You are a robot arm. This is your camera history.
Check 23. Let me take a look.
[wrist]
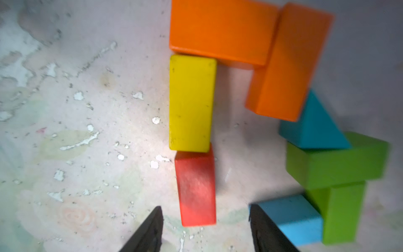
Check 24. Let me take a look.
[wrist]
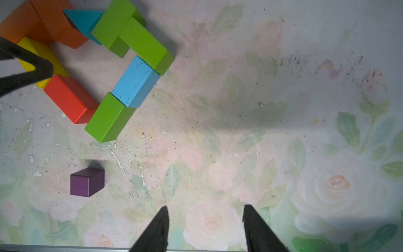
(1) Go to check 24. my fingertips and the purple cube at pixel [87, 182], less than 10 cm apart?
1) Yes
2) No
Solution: 2)
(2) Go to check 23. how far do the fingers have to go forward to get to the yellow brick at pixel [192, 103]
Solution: 3 cm
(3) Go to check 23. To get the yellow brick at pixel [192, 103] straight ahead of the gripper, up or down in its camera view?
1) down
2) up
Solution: 2)
